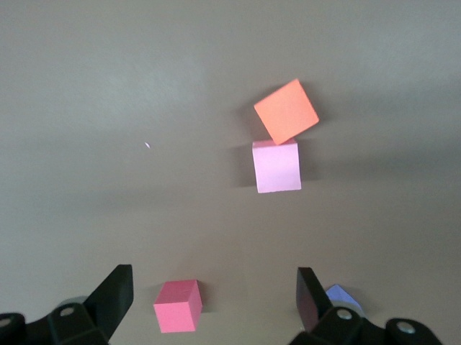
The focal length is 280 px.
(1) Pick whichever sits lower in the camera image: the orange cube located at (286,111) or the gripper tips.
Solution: The gripper tips.
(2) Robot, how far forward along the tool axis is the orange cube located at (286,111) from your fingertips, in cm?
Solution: 20.1
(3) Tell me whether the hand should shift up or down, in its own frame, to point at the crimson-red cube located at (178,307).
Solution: down
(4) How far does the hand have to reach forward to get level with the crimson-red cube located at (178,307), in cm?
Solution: 27.6
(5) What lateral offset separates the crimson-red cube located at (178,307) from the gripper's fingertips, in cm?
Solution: left 7.9
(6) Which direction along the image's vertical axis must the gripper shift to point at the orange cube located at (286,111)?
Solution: up
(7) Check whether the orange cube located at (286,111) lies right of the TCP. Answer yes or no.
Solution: Yes.
